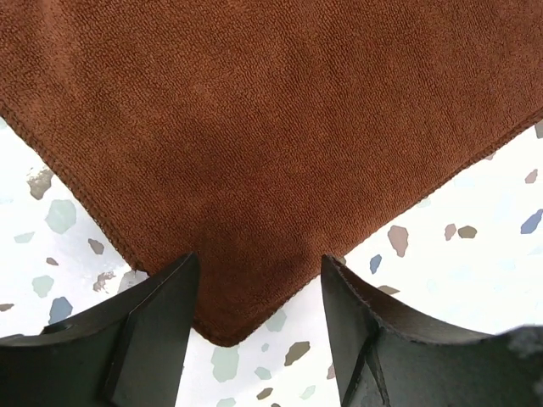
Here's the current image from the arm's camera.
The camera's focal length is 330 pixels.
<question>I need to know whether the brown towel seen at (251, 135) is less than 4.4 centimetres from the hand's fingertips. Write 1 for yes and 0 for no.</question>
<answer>0</answer>
